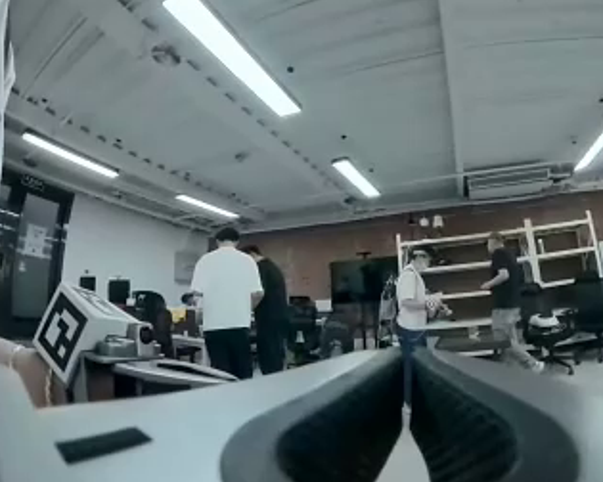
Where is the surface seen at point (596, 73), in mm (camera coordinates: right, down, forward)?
(2650, -1600, 1496)

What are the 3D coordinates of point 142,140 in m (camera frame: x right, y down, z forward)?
(-2.089, -1.201, 3.652)

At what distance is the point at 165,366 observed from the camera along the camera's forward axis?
0.935 ft

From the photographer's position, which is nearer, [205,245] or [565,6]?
[565,6]

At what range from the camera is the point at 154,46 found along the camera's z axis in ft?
5.505

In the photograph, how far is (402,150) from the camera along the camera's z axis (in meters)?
3.514

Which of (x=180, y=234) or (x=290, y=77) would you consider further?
(x=180, y=234)

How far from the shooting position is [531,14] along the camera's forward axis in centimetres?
125.4

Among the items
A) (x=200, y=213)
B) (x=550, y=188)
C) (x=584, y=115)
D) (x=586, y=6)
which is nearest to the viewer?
(x=586, y=6)

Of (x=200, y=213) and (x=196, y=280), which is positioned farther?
(x=200, y=213)

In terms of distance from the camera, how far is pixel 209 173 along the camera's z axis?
457.6 centimetres

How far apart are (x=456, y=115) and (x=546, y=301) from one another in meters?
2.843

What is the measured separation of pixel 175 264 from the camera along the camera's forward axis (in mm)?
5795

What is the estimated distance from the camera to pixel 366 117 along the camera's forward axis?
2.901 metres

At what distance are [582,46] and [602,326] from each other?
10.760 ft

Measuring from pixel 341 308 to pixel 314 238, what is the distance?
140.2 cm

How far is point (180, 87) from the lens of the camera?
2497mm

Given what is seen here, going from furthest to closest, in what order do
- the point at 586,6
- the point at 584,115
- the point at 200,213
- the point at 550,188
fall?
the point at 200,213 → the point at 550,188 → the point at 584,115 → the point at 586,6

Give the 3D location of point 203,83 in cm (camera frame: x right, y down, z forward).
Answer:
(-95.0, -136.6, 249.3)

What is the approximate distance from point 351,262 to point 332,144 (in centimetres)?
230.6

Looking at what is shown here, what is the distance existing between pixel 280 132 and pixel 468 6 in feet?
7.880

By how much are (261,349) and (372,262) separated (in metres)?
2.452

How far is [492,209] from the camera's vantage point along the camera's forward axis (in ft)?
13.529
